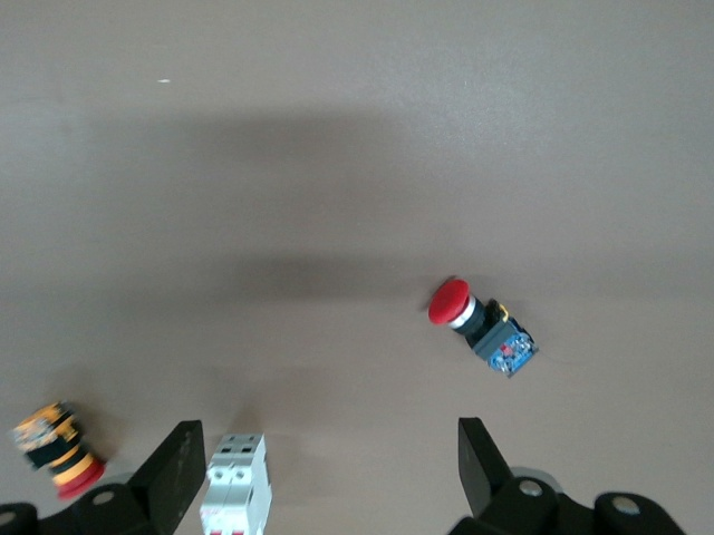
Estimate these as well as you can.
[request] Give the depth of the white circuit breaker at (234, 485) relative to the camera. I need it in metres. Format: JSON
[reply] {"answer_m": 0.344}
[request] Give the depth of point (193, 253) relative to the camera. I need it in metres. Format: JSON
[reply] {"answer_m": 0.328}
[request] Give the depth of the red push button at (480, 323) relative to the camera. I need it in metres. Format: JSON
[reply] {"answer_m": 0.309}
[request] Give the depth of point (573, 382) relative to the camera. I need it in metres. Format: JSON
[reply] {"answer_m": 0.353}
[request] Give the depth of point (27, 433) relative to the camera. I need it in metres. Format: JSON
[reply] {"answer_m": 0.354}
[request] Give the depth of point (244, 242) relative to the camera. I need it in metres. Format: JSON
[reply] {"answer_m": 0.324}
